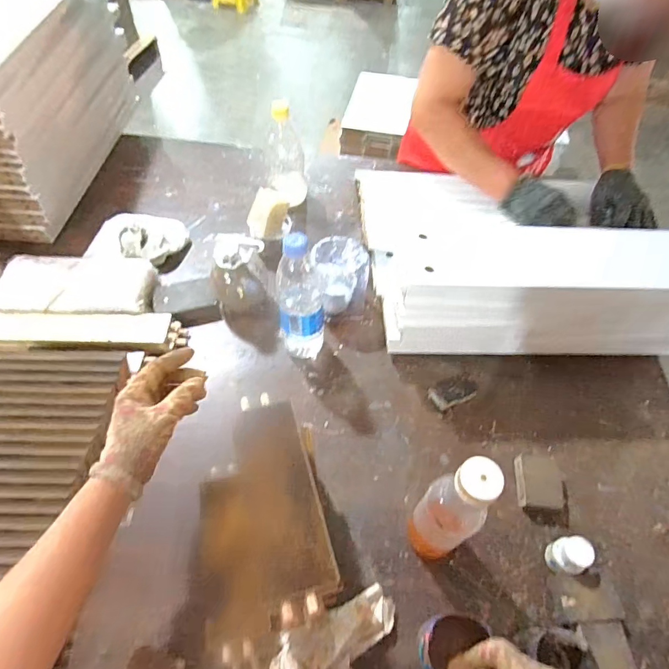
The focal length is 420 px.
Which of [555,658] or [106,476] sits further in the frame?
[555,658]

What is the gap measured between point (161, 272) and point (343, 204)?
400 millimetres

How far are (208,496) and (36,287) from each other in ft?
1.485

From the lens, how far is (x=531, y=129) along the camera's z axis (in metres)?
0.835

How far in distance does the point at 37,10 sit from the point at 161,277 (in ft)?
1.512

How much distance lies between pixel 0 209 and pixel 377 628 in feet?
2.893

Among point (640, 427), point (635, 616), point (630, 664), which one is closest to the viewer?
point (630, 664)

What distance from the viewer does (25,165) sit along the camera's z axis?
721mm

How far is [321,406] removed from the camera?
623 millimetres

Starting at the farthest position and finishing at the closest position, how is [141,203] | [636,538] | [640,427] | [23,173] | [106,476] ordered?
[141,203] → [23,173] → [640,427] → [636,538] → [106,476]

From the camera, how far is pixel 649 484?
560mm

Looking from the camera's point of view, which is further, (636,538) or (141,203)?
(141,203)

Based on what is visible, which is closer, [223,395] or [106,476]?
[106,476]

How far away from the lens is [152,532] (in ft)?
1.679

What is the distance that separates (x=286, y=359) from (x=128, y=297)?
27.0cm

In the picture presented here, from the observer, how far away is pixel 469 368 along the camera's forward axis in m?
0.667

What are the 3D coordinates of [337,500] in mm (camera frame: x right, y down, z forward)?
(5, 221, 536)

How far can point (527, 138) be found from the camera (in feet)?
2.801

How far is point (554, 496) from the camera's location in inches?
20.81

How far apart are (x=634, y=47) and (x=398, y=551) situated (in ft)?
2.866

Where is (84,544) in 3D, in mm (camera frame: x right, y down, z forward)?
(-208, 176, 339)

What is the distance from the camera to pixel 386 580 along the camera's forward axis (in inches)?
18.84

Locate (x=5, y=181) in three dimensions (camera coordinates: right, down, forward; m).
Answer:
(-0.535, -0.244, 0.725)
